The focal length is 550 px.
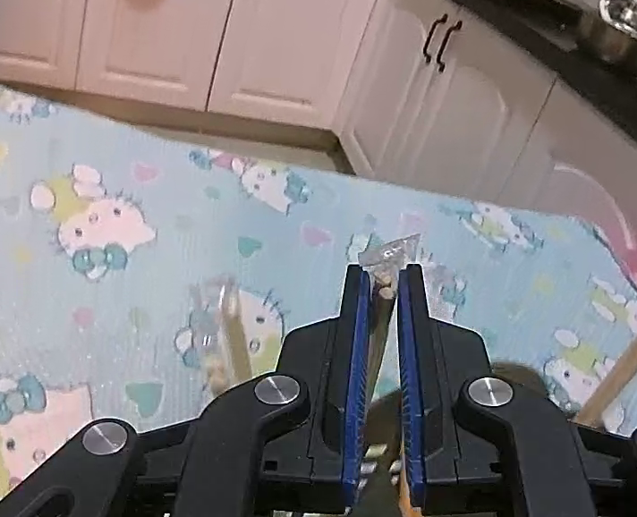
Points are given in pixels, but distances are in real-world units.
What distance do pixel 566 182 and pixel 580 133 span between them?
8.0cm

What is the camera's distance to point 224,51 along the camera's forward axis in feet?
4.822

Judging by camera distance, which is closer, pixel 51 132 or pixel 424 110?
pixel 51 132

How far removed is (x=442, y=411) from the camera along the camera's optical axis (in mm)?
82

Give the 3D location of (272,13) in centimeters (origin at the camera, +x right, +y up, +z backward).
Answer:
(-13.8, 66.6, -141.2)

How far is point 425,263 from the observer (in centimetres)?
51.6

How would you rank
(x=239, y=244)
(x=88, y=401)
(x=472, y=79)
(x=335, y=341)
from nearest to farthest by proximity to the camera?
(x=335, y=341), (x=88, y=401), (x=239, y=244), (x=472, y=79)

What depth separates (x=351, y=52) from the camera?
153.8 centimetres

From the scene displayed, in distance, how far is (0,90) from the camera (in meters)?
0.480

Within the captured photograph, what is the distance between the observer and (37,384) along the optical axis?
301 mm

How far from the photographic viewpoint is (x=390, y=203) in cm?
58.0

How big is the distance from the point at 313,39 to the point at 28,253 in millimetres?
1297

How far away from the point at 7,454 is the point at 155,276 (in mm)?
181

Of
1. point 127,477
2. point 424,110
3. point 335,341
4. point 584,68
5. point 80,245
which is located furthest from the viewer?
point 424,110

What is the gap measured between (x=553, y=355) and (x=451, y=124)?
29.59 inches

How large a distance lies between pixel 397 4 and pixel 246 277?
1.166 m

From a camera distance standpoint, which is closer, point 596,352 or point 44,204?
point 44,204

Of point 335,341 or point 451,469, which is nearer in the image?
point 451,469

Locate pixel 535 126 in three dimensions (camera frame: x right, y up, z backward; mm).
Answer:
(364, 215, -858)

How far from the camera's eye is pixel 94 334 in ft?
1.129

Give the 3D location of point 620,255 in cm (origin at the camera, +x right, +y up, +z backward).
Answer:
(40.0, -0.9, -66.2)

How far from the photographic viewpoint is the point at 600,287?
564mm

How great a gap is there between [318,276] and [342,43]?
1.232 meters
